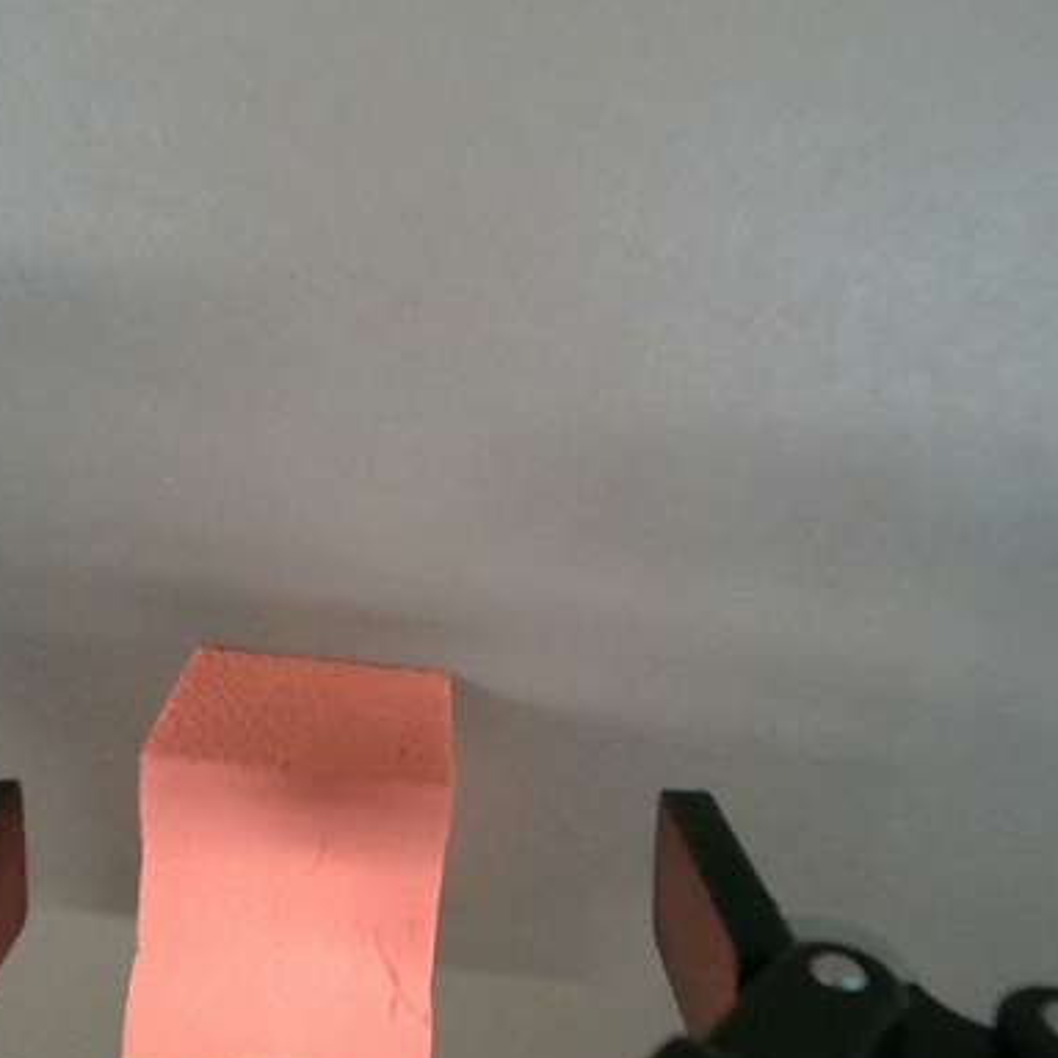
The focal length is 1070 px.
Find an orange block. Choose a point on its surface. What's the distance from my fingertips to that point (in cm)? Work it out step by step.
Where the fingertips would meet: at (342, 850), depth ≈ 16.4 cm
Orange block: at (296, 863), depth ≈ 19.0 cm
Ahead = object depth - fingertip depth = 19.0 - 16.4 = 2.6 cm
Right of the fingertips ≈ -1.0 cm
Down from the fingertips ≈ 1.2 cm
Distance = sqrt(ahead^2 + right^2 + down^2) = sqrt(2.6^2 + (-1.0)^2 + 1.2^2) = 3.0 cm
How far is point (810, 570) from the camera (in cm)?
24.0
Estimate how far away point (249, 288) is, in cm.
23.3
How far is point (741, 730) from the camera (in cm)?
24.5
